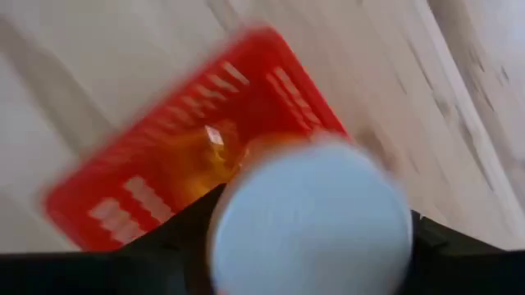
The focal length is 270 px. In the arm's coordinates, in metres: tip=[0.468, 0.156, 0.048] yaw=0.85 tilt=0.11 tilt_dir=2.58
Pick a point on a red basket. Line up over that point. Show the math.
Red basket: pixel (252, 89)
Spot straight below the gripper: (291, 193)
Offset right in the picture ≈ -0.018 m
Offset up in the picture ≈ 0.040 m
Picture right, in the arm's axes = (cos(yaw), sin(yaw)) = (cos(0.85), sin(0.85)) = (0.660, 0.751)
Picture up, in the arm's axes = (-sin(yaw), cos(yaw)) = (-0.751, 0.660)
Move = offset right × picture right + offset up × picture up = -0.018 × (0.660, 0.751) + 0.040 × (-0.751, 0.660) = (-0.042, 0.013) m
Goal = tip + move = (0.468, 0.156) + (-0.042, 0.013) = (0.426, 0.169) m
Length of the move = √((-0.042)² + 0.013²) = 0.044 m
Lined up before the move (within 0.02 m)? 0.044 ≥ 0.02, so no
